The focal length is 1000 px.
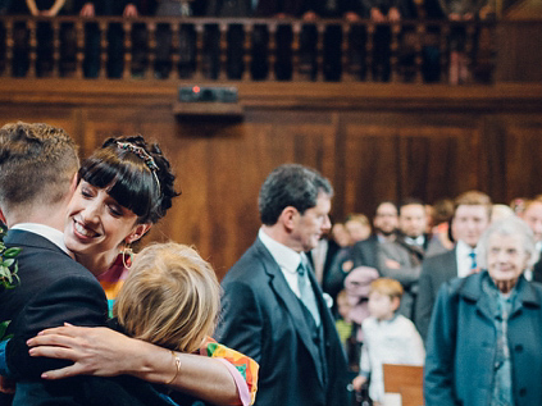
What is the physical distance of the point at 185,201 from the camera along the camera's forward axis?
894cm

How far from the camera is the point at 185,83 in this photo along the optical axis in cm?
884

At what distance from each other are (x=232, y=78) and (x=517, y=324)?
5.94 metres

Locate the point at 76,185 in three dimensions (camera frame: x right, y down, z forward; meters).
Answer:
(-0.37, -0.03, 1.88)

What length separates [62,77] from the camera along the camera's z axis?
8894 mm

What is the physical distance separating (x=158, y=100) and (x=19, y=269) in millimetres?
7323

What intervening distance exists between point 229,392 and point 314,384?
1256 mm

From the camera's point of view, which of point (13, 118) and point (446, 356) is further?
point (13, 118)

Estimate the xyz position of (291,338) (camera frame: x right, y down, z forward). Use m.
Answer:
(0.06, 0.39, 2.87)

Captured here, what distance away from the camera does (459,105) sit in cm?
917

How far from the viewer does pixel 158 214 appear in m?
2.10

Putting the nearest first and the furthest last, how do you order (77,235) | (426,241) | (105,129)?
(77,235) < (426,241) < (105,129)

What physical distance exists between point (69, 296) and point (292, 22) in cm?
764

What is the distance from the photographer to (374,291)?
5580mm

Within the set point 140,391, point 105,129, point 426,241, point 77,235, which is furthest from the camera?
point 105,129

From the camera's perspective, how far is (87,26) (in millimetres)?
8957

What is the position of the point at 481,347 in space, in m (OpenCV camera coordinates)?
(0.72, 0.51, 3.60)

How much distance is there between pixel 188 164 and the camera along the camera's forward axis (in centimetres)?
889

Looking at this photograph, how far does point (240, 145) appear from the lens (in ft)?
29.3

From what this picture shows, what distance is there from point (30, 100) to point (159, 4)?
4.88 ft

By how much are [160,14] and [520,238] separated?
6.03 m

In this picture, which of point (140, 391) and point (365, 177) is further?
point (365, 177)

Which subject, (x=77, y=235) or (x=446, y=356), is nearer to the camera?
(x=77, y=235)
